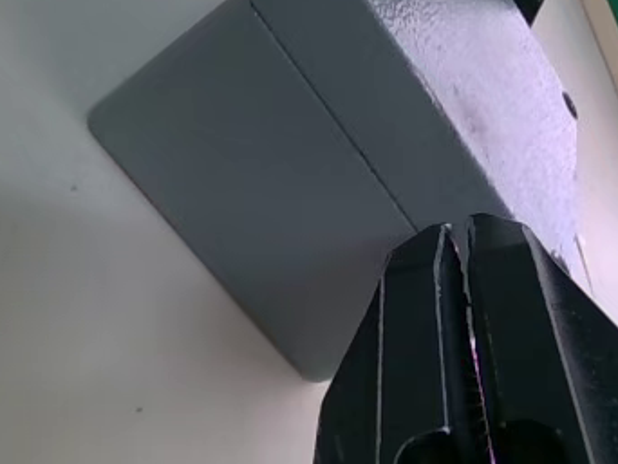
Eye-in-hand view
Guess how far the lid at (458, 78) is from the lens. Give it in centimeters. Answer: 10.8 cm
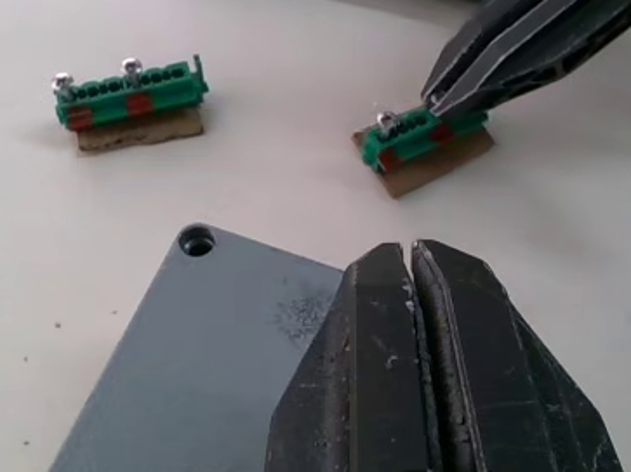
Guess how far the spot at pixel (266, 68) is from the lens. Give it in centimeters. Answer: 24.4 cm
